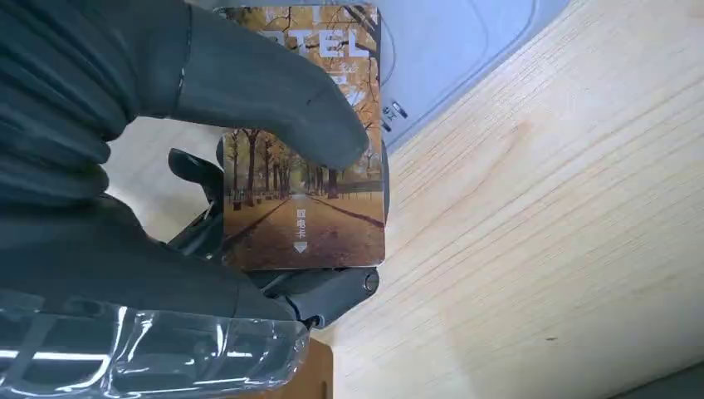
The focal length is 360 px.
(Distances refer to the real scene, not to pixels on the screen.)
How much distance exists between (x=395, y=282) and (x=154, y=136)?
152mm

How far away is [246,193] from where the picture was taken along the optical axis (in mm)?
121

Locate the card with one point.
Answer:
(303, 165)

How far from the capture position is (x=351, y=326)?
0.249 m

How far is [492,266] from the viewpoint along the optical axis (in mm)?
208

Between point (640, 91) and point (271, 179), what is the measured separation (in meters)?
0.150

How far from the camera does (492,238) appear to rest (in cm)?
19.4

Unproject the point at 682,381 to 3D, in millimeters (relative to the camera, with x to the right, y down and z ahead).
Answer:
(257, 140, 278)

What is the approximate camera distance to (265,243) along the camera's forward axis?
120 millimetres

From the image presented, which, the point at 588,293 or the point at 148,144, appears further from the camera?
the point at 588,293

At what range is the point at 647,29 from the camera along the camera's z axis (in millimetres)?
129

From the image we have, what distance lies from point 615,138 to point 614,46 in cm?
4.3

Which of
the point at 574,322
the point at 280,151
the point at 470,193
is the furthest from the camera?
the point at 574,322

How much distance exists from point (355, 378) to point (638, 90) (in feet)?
0.853

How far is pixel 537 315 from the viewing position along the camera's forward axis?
0.786ft

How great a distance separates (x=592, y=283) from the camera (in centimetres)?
21.9

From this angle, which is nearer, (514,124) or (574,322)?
(514,124)

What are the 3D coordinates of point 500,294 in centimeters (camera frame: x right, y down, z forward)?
(9.3, 5.8, 22.5)
